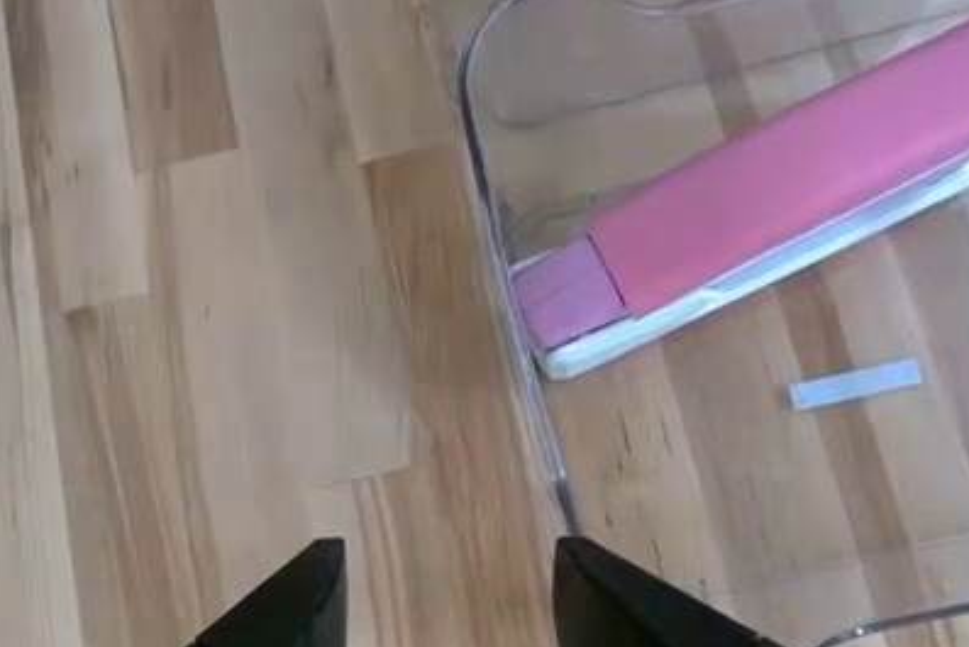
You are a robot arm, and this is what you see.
The Euclidean distance from the gripper fingertips to the pink stapler is 182 mm.
